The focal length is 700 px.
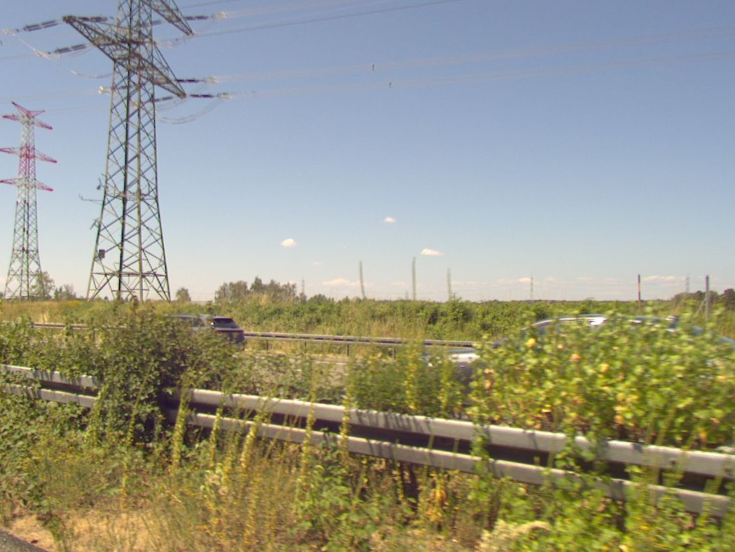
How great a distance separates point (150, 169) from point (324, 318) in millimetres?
40924

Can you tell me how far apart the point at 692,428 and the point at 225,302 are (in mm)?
33881

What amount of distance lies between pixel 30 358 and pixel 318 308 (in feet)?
88.6

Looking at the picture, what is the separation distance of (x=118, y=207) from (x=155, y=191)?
163 inches

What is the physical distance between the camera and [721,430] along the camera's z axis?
11.9 feet

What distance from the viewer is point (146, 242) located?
6351cm

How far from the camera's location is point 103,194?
63.9 m

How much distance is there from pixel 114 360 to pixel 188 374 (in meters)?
9.77

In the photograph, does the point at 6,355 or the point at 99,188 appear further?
the point at 99,188

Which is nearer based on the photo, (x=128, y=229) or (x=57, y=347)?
(x=57, y=347)

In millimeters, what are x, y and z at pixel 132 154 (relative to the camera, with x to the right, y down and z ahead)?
(-22215, -11216, 63739)

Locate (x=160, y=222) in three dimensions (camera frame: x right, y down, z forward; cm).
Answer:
(-2058, -517, 6705)

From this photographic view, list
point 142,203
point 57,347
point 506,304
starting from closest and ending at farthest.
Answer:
point 57,347
point 506,304
point 142,203

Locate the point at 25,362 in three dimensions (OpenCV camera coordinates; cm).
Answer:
(-367, 90, 704)

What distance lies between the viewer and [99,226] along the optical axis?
208 ft

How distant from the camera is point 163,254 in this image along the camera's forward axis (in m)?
67.1

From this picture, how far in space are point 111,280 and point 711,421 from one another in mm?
63916

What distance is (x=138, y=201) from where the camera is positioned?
6733 cm

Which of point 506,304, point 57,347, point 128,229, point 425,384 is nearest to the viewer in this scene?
point 425,384

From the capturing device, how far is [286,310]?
34.3 meters

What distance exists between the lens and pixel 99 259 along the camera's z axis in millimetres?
62996

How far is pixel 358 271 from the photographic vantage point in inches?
184

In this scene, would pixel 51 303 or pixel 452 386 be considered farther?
pixel 51 303
